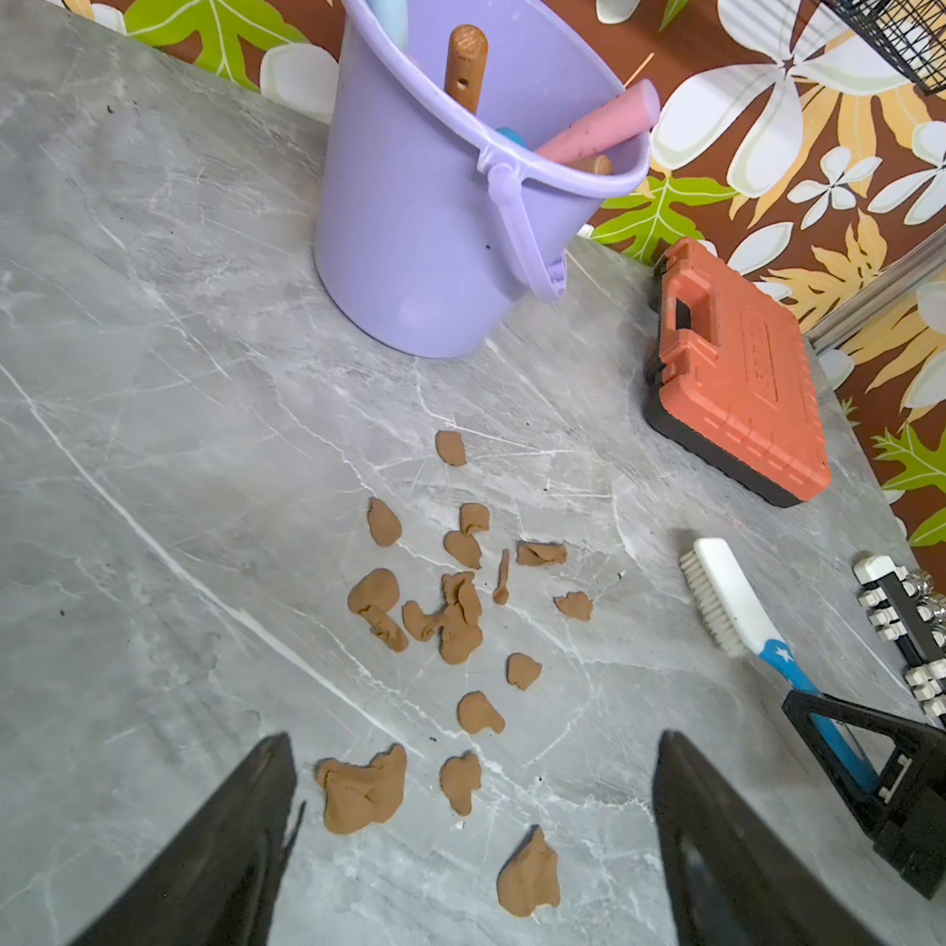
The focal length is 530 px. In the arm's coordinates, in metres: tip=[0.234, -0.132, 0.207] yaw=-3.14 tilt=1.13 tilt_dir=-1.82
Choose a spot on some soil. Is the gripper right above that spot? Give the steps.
Soil: pixel (456, 605)
Going straight down, the gripper lands at: (267, 820)
Error right in the picture ~ 0.087 m
Error up in the picture ~ 0.106 m
Picture right, in the arm's axes = (cos(yaw), sin(yaw)) = (cos(-3.14), sin(-3.14)) = (-1.000, -0.002)
Picture up, in the arm's axes = (-sin(yaw), cos(yaw)) = (0.002, -1.000)
Move = error right * picture right + error up * picture up = 0.087 * (-1.000, -0.002) + 0.106 * (0.002, -1.000) = (-0.087, -0.106) m
New position = tip + move = (0.234, -0.132) + (-0.087, -0.106) = (0.147, -0.238) m
Length of the move = sqrt((-0.087)**2 + (-0.106)**2) = 0.137 m
Lined up (within 0.02 m)? 0.137 >= 0.02, so no
